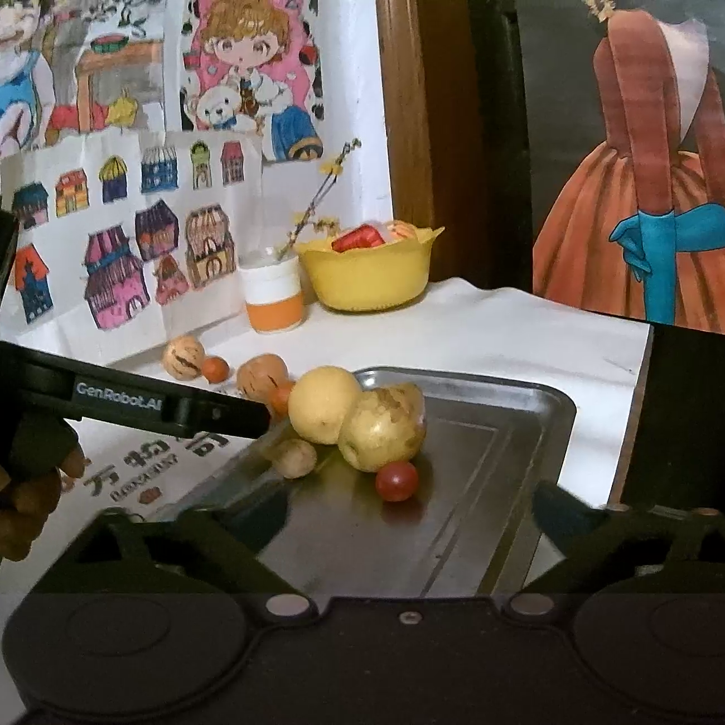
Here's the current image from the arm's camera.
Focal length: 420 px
- Given the blemished yellow pear and the metal tray, return the one closer to the camera.
- the blemished yellow pear
- Straight-line distance, the small brown fruit at (295, 458) to the metal tray at (540, 424)?
- approx. 17.1 cm
- Can I get the width of the cherry tomato?
- approx. 2.5 cm
- Farther one, the cherry tomato or the round yellow fruit at (324, 411)?
- the round yellow fruit
